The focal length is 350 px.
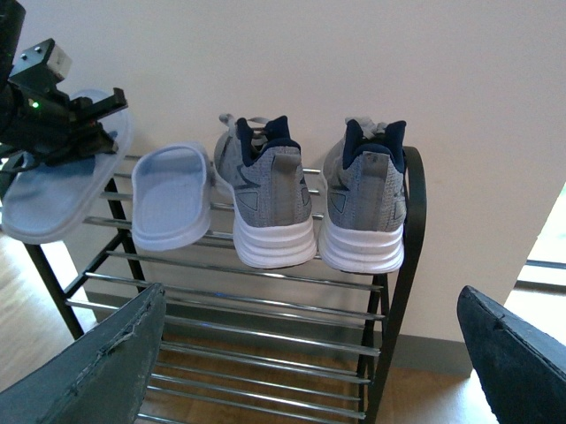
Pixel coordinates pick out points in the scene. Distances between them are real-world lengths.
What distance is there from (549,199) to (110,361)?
2.163 ft

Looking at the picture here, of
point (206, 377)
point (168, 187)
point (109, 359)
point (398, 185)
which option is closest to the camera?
point (109, 359)

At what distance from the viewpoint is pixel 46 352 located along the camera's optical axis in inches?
35.63

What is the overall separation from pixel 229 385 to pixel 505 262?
64.7cm

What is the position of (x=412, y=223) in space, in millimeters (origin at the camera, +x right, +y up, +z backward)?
(124, -7, -336)

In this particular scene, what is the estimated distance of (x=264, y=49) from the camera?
0.499 m

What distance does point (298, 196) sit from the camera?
0.336 meters

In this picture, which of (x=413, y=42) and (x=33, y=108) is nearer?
(x=33, y=108)

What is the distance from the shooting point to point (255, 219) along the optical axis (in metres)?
0.338

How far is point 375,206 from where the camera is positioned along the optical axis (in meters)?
0.303

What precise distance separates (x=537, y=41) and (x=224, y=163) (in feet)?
1.410

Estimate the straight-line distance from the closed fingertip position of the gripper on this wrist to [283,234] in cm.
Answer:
23.3

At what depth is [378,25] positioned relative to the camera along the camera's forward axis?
0.463 metres

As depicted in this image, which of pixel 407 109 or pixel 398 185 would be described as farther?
pixel 407 109

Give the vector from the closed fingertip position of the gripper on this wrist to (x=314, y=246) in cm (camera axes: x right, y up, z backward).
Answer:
(2.3, -0.8, -24.9)

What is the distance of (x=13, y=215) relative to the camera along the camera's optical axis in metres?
0.392

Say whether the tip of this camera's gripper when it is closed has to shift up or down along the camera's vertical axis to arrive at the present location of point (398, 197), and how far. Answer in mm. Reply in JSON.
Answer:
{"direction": "up", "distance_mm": 38}

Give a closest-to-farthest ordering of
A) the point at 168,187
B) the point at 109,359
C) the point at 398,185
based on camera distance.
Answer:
1. the point at 109,359
2. the point at 398,185
3. the point at 168,187

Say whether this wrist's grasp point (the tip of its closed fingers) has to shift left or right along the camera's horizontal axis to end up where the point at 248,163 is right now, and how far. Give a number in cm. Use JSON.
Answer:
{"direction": "left", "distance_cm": 4.0}

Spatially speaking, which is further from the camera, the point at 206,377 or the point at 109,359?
the point at 206,377

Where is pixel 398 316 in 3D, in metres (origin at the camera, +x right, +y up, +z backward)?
(0.137, -0.120, -0.418)

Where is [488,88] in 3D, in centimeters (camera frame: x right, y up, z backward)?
(28.5, 17.7, -48.4)

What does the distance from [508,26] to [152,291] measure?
542mm

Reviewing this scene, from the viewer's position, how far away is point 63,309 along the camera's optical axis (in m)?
0.625

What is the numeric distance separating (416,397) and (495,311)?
839 mm

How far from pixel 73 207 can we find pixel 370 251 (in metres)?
0.321

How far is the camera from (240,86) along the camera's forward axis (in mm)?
531
